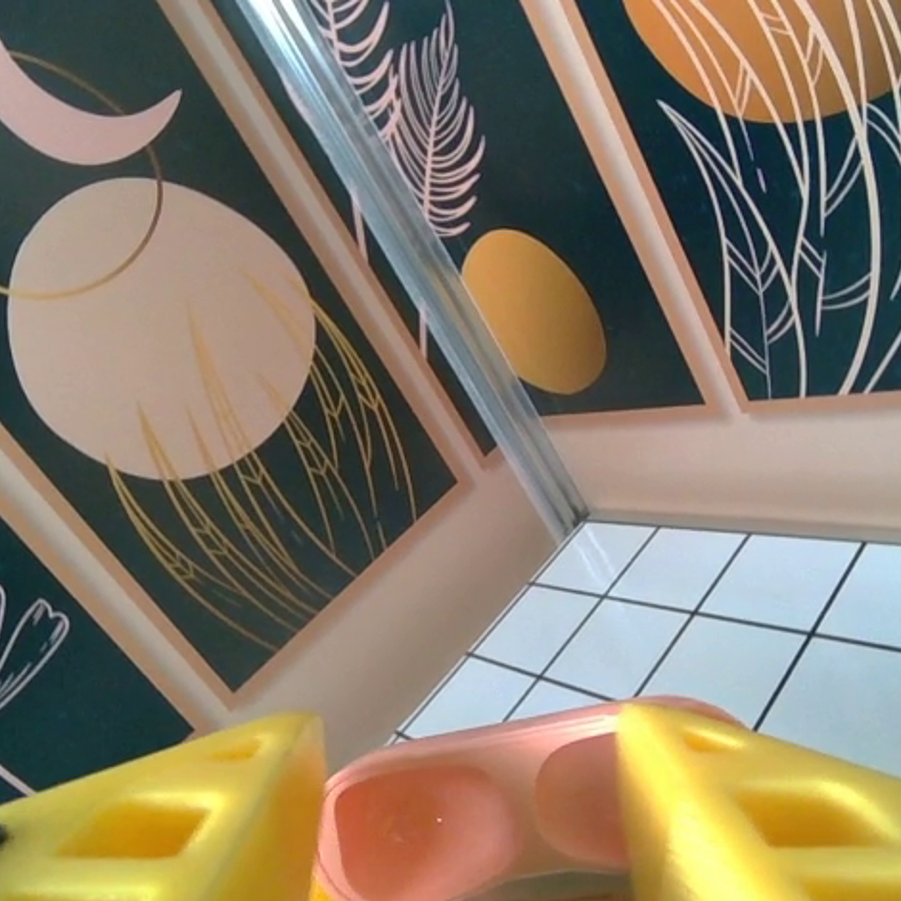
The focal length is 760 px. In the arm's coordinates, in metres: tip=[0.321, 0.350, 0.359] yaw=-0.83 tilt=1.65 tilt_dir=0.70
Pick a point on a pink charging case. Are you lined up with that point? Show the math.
Pink charging case: pixel (476, 823)
Where the gripper would land if lowered straight down: (497, 782)
Gap right in the image ≈ -0.007 m
Gap up in the image ≈ 0.001 m
Image right, in the arm's axes = (cos(yaw), sin(yaw)) = (cos(-0.83), sin(-0.83)) = (0.675, -0.738)
Image up, in the arm's axes = (-sin(yaw), cos(yaw)) = (0.738, 0.675)
Move = gap right × image right + gap up × image up = -0.007 × (0.675, -0.738) + 0.001 × (0.738, 0.675) = (-0.004, 0.006) m
New position = tip + move = (0.321, 0.350) + (-0.004, 0.006) = (0.317, 0.356) m
Distance to move = √((-0.004)² + 0.006²) = 0.007 m
Lined up (within 0.02 m)? 0.007 < 0.02, so yes
